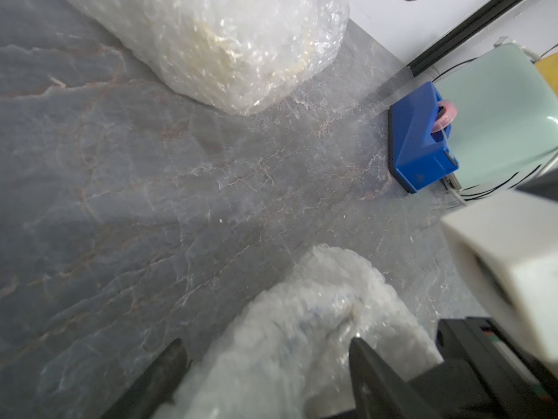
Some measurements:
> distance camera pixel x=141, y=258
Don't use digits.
eleven centimetres
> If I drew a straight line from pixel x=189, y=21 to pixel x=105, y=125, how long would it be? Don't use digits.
seven centimetres
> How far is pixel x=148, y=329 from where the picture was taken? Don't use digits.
eleven centimetres
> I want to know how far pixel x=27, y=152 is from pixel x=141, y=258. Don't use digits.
six centimetres
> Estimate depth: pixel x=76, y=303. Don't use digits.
nine centimetres
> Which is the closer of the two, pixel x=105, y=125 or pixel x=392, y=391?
pixel x=392, y=391
